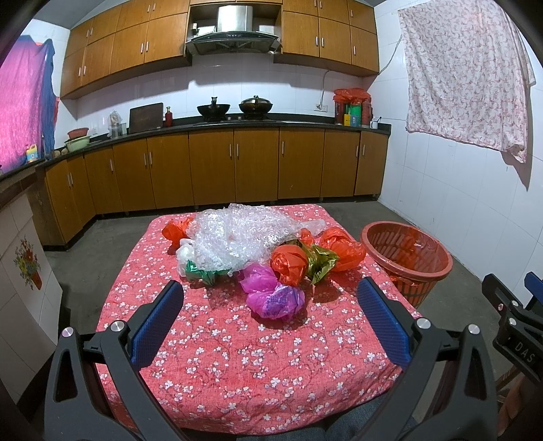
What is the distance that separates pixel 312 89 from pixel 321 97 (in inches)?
5.47

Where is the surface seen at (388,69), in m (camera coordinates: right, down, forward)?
(1.221, -1.587, 1.496)

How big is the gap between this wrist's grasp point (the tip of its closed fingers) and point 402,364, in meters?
0.094

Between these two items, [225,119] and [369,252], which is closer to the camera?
[369,252]

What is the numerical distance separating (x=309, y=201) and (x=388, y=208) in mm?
846

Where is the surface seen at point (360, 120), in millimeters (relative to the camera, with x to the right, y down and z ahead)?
(953, -1070, 1915)

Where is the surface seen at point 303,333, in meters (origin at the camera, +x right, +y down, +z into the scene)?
(0.045, 0.159, 0.263)

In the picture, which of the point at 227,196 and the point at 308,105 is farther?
the point at 308,105

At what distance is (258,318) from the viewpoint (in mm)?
285

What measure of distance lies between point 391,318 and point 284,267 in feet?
0.713

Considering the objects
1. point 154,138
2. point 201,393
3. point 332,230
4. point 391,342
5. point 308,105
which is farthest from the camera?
point 308,105

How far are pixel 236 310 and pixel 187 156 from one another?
1.587m

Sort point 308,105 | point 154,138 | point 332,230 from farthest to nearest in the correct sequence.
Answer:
1. point 308,105
2. point 154,138
3. point 332,230

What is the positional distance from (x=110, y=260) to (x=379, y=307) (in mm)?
1575

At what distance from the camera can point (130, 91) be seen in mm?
1607

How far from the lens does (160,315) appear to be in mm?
79

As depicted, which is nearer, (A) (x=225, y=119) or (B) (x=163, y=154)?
(B) (x=163, y=154)

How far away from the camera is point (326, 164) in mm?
1822

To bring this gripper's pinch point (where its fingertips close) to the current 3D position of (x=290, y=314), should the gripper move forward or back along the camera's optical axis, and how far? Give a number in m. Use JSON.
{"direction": "forward", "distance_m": 0.136}

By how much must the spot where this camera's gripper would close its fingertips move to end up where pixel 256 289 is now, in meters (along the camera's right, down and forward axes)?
(-0.020, 0.060, 0.149)

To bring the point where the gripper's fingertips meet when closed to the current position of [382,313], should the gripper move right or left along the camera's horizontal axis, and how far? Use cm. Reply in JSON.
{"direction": "right", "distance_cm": 5.1}

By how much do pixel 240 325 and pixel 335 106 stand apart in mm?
2450

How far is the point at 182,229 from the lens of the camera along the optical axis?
16.30 inches

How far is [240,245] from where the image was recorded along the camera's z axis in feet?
1.053

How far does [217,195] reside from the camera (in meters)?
1.787

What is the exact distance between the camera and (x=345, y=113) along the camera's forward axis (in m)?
2.006

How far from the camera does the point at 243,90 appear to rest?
1.879m
